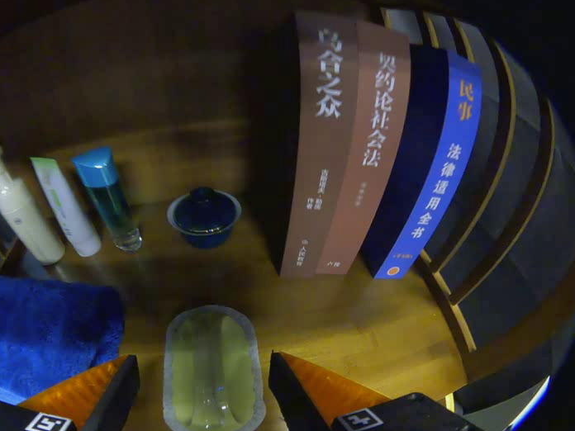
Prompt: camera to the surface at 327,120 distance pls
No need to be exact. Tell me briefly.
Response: The surface at 327,120 appears at a camera distance of 165 millimeters.

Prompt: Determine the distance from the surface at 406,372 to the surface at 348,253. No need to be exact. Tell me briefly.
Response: The distance of the surface at 406,372 from the surface at 348,253 is about 146 millimeters.

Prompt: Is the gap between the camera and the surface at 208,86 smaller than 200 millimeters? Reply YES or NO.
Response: NO.

